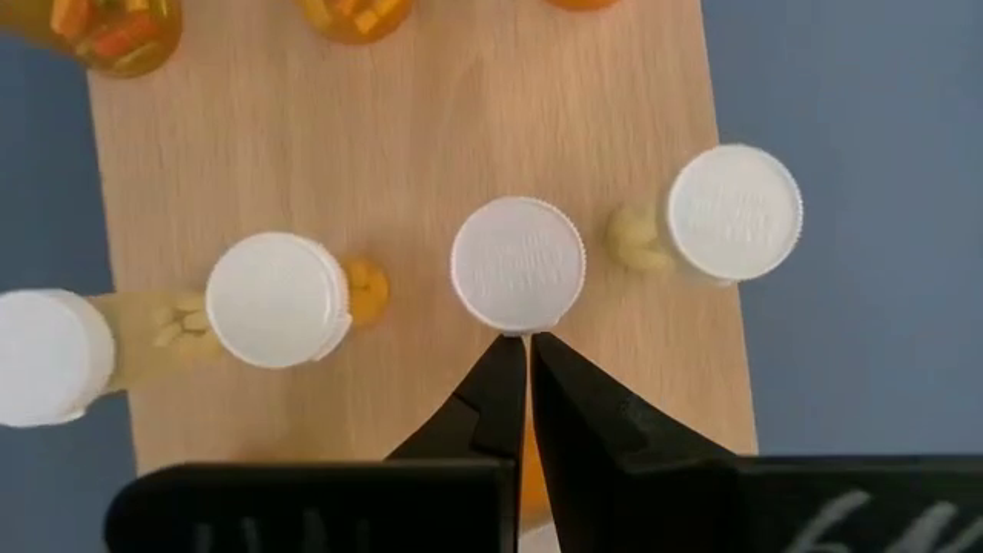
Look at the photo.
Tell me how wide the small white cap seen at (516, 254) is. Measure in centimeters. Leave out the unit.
2.6
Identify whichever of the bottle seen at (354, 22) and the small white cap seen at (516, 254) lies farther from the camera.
bottle
